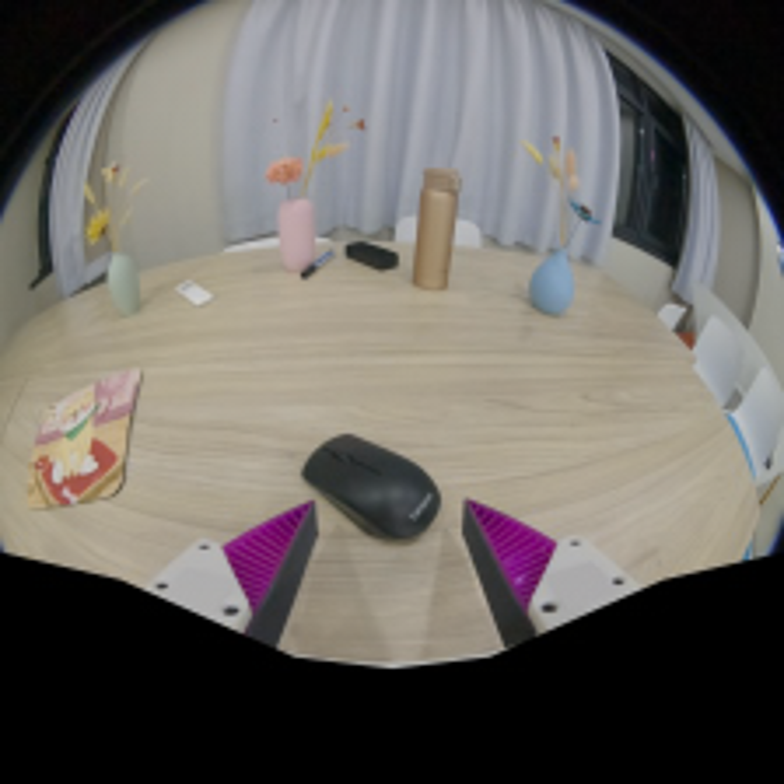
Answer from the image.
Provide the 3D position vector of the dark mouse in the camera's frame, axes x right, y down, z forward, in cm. [-0.6, 6.7, 19.7]
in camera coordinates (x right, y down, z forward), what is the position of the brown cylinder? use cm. [7.8, -31.5, 39.4]
